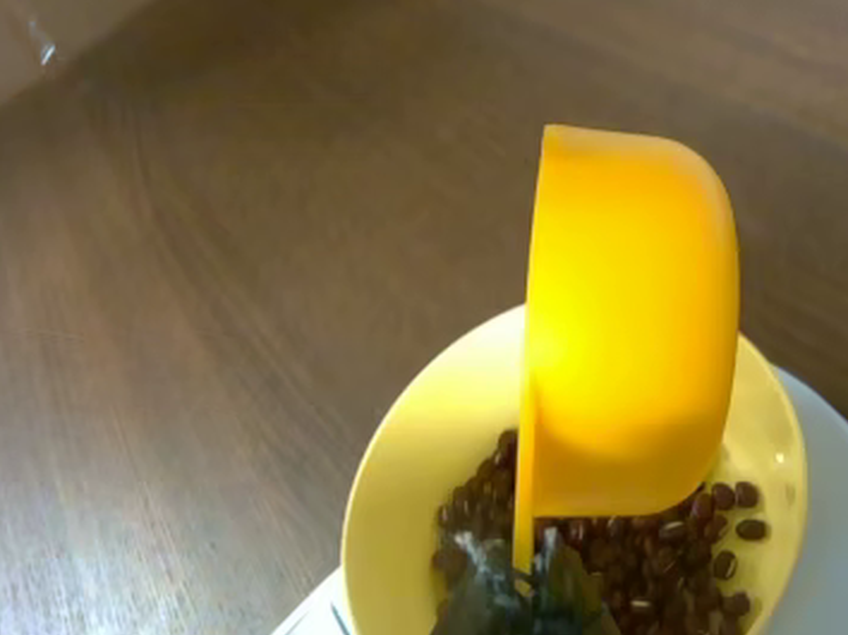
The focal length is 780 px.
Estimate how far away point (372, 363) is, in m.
0.362
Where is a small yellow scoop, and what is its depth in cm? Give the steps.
Position in the image: (631, 259)
Opposite edges: (526, 347), (734, 359)
Apparent span = √((734 − 526)² + (359 − 347)²) = 208 px
Physical span ≈ 2.9 cm
Depth = focal length × physical span / apparent span = 780 × 2.9 / 208 = 10.9 cm
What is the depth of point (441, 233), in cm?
40.2
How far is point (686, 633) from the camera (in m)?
0.193
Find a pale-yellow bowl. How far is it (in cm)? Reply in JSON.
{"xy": [456, 408], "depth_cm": 23.6}
